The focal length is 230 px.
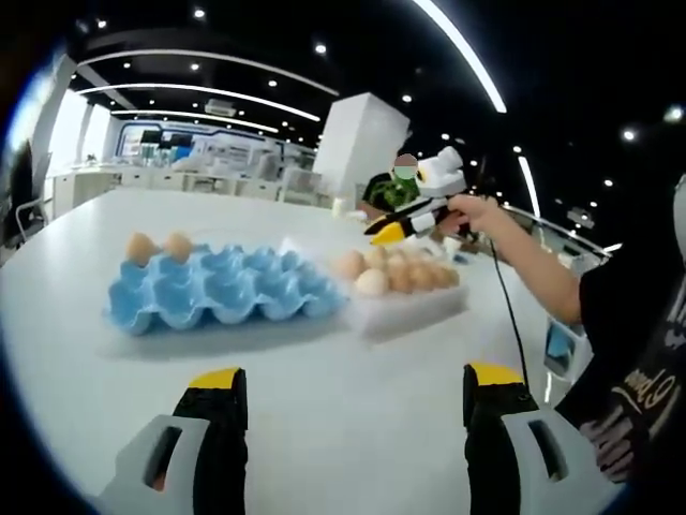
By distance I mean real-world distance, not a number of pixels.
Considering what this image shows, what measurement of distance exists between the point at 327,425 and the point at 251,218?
59.4cm

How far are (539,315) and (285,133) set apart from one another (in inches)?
227.06

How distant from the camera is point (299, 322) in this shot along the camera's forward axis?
22.5 centimetres

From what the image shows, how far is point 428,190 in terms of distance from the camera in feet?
1.132

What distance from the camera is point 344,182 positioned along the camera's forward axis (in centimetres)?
331.5

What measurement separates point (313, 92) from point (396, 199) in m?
4.070

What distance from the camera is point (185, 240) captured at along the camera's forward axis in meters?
0.207

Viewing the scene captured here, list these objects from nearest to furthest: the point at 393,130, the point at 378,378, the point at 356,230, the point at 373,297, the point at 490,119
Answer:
the point at 378,378 → the point at 373,297 → the point at 356,230 → the point at 490,119 → the point at 393,130

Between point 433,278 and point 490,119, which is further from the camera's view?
point 490,119

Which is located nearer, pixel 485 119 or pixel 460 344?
pixel 460 344

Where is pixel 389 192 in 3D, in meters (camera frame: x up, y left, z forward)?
(0.291, -0.162, 0.906)

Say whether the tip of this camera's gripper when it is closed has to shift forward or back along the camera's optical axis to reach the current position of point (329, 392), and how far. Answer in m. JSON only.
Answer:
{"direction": "forward", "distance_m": 0.026}

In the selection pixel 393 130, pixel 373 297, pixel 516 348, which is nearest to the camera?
pixel 373 297

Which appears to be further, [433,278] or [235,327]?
[433,278]

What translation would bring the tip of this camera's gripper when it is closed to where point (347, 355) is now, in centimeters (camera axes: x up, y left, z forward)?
(-3.4, 0.0, 7.2)

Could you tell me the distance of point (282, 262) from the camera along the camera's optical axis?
0.271 meters

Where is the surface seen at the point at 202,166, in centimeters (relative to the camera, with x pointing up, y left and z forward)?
(119.5, 185.0, 221.7)

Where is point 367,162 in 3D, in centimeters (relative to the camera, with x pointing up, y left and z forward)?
(159.6, -26.5, 338.6)

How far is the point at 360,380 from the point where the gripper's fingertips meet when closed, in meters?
0.066

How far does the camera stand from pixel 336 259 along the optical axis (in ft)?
0.979

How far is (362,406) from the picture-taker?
0.144 metres

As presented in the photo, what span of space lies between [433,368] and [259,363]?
0.164m

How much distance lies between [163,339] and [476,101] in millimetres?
3837

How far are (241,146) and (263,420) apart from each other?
223.91 inches

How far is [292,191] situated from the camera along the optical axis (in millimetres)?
2910

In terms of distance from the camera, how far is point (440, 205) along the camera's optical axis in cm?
31.9

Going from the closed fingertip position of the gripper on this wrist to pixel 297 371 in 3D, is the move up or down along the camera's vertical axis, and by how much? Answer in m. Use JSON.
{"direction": "down", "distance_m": 0.035}
